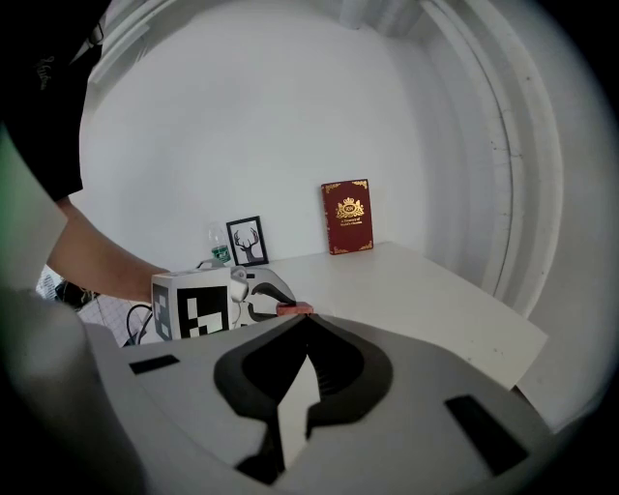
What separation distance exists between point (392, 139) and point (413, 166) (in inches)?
5.84

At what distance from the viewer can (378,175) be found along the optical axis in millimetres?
526

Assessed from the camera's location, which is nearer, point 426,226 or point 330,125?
point 330,125

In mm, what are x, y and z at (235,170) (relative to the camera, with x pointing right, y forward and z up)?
(-301, 506, 294)

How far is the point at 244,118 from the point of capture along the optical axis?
44.9 centimetres

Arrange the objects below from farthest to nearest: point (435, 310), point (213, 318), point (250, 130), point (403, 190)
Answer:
point (403, 190), point (250, 130), point (435, 310), point (213, 318)

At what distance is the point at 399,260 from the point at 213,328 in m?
0.48

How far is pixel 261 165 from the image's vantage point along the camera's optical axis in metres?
0.51

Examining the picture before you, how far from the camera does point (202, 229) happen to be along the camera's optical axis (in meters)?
0.56

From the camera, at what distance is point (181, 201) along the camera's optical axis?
1.711ft

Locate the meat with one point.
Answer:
(292,310)

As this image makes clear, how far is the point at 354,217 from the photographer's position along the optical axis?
52.4 centimetres

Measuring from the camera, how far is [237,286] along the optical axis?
0.14 m

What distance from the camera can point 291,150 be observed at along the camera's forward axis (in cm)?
49.6

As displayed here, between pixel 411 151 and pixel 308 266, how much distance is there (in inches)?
25.77

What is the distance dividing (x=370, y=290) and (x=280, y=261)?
37.9 centimetres

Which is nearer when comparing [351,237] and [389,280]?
[389,280]

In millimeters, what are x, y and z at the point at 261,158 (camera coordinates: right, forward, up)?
(-191, 499, 334)
